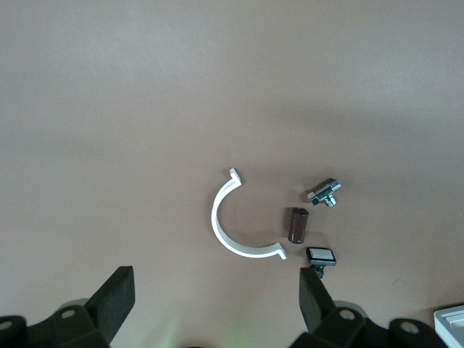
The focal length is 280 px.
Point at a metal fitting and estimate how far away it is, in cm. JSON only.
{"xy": [322, 193], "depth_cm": 49.1}
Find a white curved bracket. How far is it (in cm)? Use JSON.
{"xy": [274, 249], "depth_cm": 53.5}
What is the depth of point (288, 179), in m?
0.50
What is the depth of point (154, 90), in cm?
45.4
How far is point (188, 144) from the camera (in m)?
0.48
